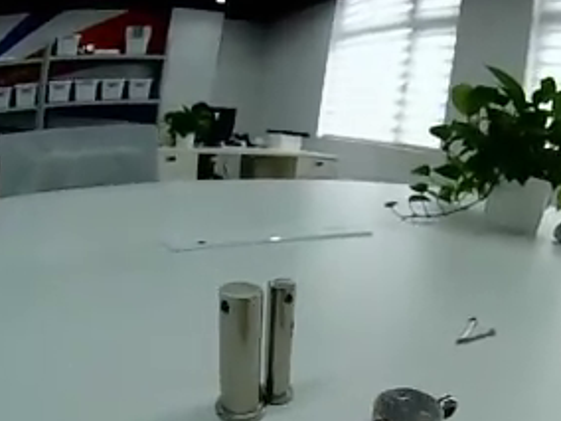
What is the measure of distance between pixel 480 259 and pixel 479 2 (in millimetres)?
2963

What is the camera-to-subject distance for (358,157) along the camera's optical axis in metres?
3.82

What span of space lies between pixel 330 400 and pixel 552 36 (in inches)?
115.36

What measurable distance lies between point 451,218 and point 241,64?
518.0 centimetres

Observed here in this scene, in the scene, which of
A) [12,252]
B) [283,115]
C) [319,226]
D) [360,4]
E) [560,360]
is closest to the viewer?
[560,360]

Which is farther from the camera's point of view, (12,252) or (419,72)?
(419,72)

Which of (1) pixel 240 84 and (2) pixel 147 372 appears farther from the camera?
(1) pixel 240 84

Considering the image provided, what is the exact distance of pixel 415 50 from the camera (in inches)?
130.10

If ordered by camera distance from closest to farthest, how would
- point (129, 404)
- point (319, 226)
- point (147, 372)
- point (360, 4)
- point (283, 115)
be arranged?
point (129, 404) → point (147, 372) → point (319, 226) → point (360, 4) → point (283, 115)

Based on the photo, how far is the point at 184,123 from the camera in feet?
10.83

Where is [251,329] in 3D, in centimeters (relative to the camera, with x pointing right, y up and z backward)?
(-1.3, -5.0, -17.4)

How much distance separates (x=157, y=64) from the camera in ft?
16.14

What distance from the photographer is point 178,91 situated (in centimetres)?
505.9

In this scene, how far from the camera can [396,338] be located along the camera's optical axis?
275 millimetres

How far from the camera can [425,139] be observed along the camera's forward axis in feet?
10.45

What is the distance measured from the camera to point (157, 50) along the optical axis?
4970 mm

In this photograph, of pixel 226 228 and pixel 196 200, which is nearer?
pixel 226 228

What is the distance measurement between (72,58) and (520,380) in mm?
5325

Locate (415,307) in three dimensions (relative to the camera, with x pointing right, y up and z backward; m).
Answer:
(0.116, -0.081, -0.337)

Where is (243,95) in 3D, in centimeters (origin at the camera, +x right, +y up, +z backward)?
(-52.6, 158.4, -557.6)

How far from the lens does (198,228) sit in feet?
1.84

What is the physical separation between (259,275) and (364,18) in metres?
4.17

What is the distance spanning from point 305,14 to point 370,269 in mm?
5045
